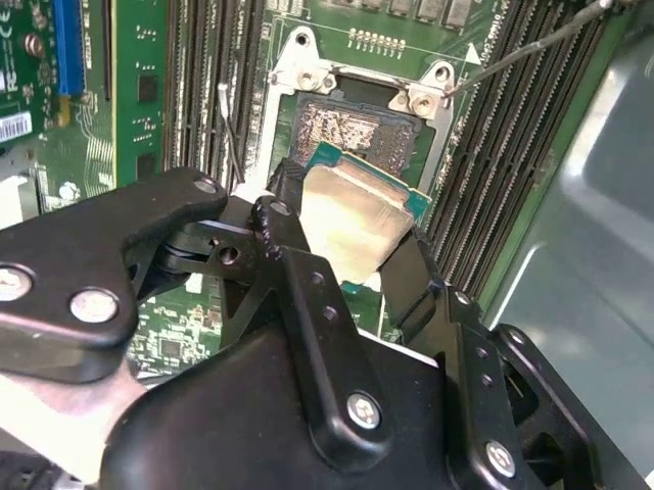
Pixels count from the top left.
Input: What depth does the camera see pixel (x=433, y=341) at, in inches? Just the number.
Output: 4.2
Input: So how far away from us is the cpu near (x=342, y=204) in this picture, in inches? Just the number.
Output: 5.5
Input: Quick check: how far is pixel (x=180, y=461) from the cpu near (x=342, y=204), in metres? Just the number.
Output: 0.101
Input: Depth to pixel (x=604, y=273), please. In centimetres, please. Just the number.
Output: 14.3
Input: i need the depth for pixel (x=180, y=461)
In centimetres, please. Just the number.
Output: 5.0
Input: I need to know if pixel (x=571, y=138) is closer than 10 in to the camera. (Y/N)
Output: Y
